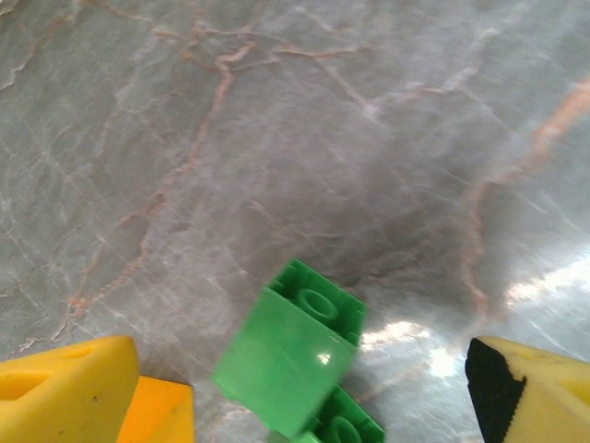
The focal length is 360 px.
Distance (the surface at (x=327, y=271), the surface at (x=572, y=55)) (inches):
4
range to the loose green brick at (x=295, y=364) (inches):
4
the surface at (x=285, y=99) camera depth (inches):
5
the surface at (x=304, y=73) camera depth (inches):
5
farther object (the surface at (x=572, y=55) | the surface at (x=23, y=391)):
surface at (x=572, y=55)
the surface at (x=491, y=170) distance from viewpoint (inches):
4
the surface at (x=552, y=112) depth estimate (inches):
4
